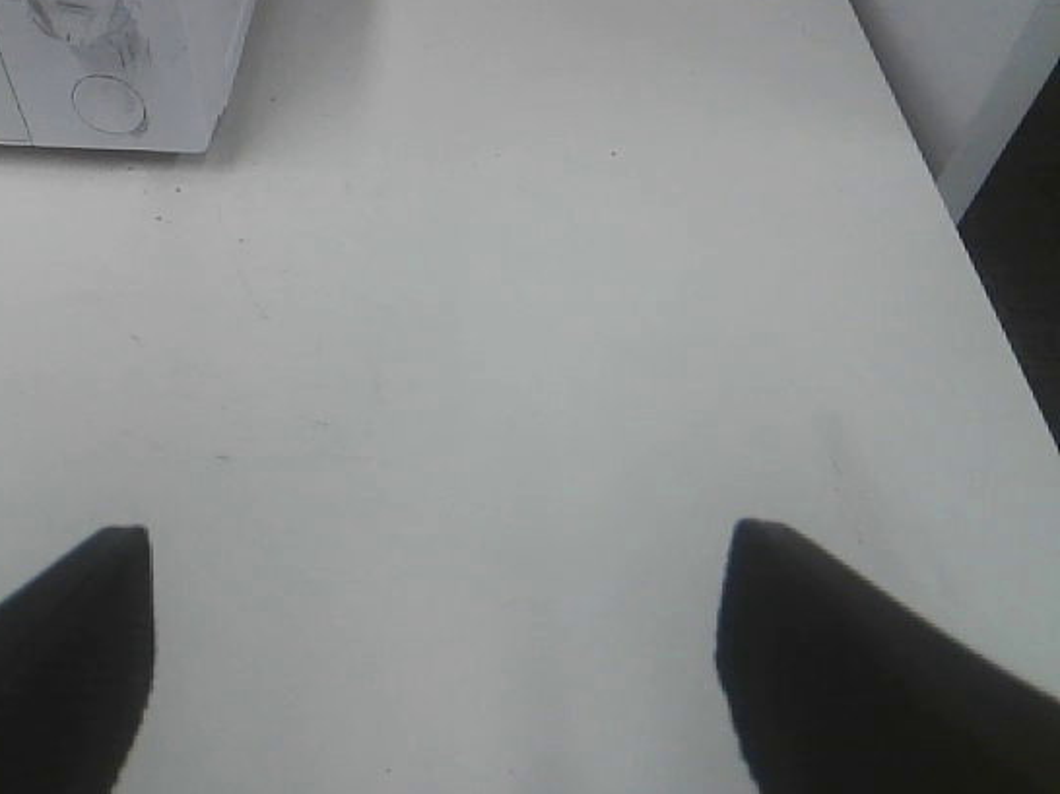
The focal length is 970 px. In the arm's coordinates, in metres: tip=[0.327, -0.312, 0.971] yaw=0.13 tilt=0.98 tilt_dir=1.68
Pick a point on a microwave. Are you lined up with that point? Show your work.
Microwave: at (33, 30)
Where the gripper would land, going straight down: below the picture
Gap right in the picture ≈ -0.179 m
Gap up in the picture ≈ 0.343 m
Picture right, in the arm's axes = (cos(yaw), sin(yaw)) = (cos(0.13), sin(0.13)) = (0.992, 0.130)
Picture up, in the arm's axes = (-sin(yaw), cos(yaw)) = (-0.130, 0.992)
Move = gap right × picture right + gap up × picture up = -0.179 × (0.992, 0.130) + 0.343 × (-0.130, 0.992) = (-0.222, 0.317) m
New position = tip + move = (0.327, -0.312) + (-0.222, 0.317) = (0.105, 0.005) m
Distance to move = √((-0.222)² + 0.317²) = 0.387 m
Lined up (within 0.02 m)? 0.387 ≥ 0.02, so no
